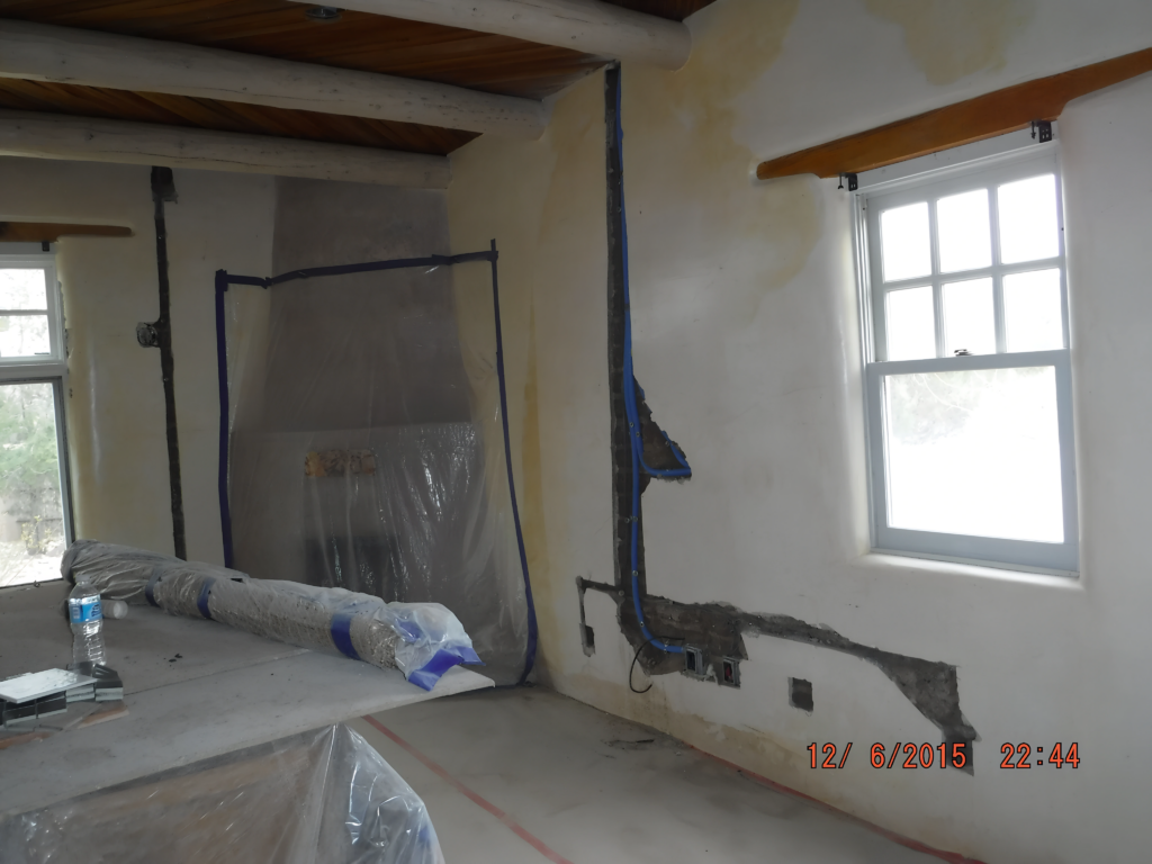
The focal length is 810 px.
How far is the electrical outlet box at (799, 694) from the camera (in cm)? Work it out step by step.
Opposite edges: (800, 678), (800, 709)
Real size ≈ 11.2 cm
Size in the image = 709 - 678 = 31 px
Distance from the camera = focal length × real size / size in the image = 810 × 11.2 / 31 = 292.6 cm
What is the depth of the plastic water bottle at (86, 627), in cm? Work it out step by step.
Opposite edges: (83, 574), (89, 662)
Real size ≈ 24.5 cm
Size in the image = √((89 - 83)² + (662 - 574)²) = 88 px
Distance from the camera = focal length × real size / size in the image = 810 × 24.5 / 88 = 225.5 cm
